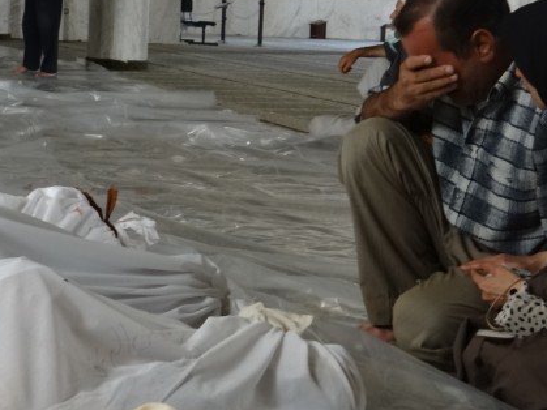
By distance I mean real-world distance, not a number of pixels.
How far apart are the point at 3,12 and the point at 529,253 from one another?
1599 cm

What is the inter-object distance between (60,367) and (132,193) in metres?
3.41

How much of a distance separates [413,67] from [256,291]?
1032 millimetres

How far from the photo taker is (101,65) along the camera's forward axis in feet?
43.8

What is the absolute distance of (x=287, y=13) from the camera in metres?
26.4

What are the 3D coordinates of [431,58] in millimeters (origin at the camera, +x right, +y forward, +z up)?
(371, 2956, 345)

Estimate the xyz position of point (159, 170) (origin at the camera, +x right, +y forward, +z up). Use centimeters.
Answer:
(-56, 625, 17)

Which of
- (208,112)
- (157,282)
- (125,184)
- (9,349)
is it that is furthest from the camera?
(208,112)

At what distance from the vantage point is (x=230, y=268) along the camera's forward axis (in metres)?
3.97

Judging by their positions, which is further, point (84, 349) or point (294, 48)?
point (294, 48)

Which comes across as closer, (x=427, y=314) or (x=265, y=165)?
(x=427, y=314)

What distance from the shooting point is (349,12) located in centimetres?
2692

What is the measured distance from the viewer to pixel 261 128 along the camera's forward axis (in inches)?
306

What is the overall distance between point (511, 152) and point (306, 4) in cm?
2395

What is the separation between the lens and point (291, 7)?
26409 mm

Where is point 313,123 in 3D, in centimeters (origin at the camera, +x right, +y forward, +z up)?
(25, 776, 50)

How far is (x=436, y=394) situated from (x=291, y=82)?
10.2 m

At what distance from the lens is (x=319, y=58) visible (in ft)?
61.0

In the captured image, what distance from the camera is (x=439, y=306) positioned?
117 inches

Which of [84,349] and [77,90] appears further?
[77,90]

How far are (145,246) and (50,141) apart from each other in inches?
137

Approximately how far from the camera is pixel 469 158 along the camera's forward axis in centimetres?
310

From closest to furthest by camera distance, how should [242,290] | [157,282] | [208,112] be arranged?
[157,282] < [242,290] < [208,112]
